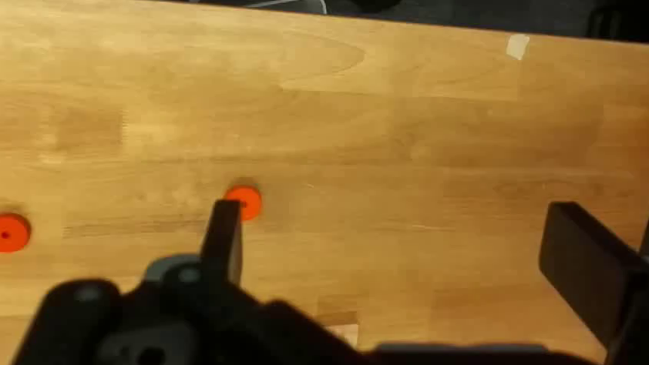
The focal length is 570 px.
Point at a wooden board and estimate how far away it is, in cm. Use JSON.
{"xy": [79, 111], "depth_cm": 49.6}
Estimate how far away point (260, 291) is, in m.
0.603
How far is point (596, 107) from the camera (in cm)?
64.4
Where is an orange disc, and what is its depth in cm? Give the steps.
Position in the image: (7, 228)
Edges: (6, 213), (6, 252)
Size in pixels = 252 - 213 = 39 px
Actual size ~ 3.6 cm
Distance from the camera = focal length * actual size / size in pixels = 570 * 3.6 / 39 = 52.6 cm
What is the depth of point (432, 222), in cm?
63.6
